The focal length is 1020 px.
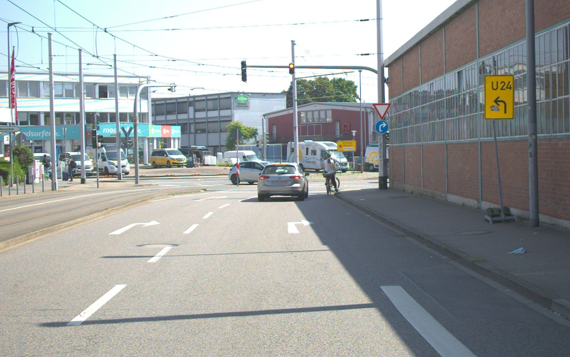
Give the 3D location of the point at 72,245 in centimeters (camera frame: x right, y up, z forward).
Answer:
(-394, -124, 1894)

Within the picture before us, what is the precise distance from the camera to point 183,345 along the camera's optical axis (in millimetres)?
8516

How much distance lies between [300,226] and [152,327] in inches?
588

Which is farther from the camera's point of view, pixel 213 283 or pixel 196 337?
pixel 213 283

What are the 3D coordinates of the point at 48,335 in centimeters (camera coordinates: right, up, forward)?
(-210, -138, 907)

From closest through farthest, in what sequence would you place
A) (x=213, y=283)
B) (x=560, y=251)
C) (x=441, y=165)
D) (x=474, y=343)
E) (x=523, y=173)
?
(x=474, y=343), (x=213, y=283), (x=560, y=251), (x=523, y=173), (x=441, y=165)

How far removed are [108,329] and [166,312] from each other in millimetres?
1171

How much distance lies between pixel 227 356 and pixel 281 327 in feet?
4.87

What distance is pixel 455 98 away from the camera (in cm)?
3057

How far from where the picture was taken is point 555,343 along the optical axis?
8521 mm

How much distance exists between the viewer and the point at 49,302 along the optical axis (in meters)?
11.3

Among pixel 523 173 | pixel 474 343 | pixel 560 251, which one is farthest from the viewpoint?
pixel 523 173

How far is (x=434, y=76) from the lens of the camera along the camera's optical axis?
1365 inches

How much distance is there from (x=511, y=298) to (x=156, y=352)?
471cm

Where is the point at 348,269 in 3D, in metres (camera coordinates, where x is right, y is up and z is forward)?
(0.91, -1.29, 14.63)

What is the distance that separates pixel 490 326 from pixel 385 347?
1.43 metres

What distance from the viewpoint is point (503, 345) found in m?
8.46

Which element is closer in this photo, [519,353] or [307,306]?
[519,353]

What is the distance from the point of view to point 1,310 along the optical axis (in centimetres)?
1069

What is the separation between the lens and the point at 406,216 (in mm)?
25541

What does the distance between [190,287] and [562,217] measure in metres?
9.25

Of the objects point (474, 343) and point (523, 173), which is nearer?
point (474, 343)

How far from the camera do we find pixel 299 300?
11313 mm
